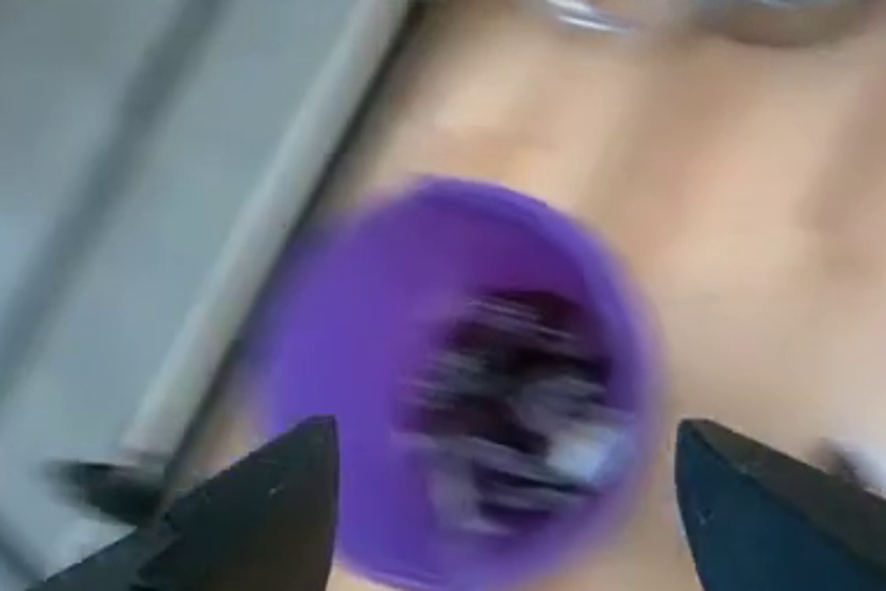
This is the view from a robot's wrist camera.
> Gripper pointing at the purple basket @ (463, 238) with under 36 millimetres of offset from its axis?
yes
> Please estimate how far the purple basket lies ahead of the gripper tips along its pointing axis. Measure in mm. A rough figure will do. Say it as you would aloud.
two hundred thirteen millimetres
